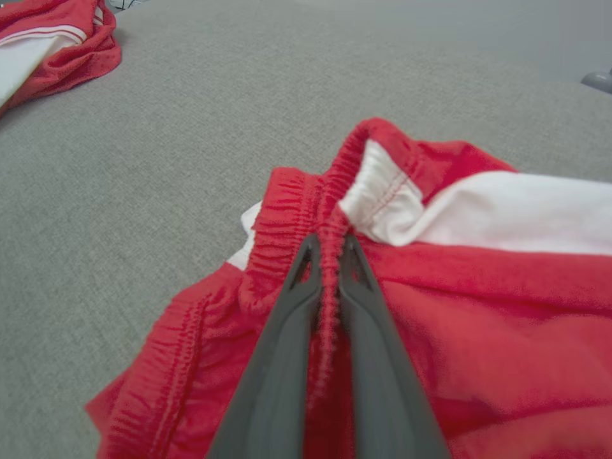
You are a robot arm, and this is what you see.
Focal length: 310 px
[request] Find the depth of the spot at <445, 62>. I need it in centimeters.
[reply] Approximately 23.6 centimeters.
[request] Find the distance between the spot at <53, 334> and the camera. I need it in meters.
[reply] Approximately 0.147 meters.
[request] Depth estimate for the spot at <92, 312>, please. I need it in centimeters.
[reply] Approximately 14.9 centimeters.
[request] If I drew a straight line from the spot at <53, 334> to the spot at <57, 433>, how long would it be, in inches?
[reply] Approximately 1.7 inches.
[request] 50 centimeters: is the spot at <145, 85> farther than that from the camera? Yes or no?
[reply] No.
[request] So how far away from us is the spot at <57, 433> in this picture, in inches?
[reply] Approximately 4.9 inches.
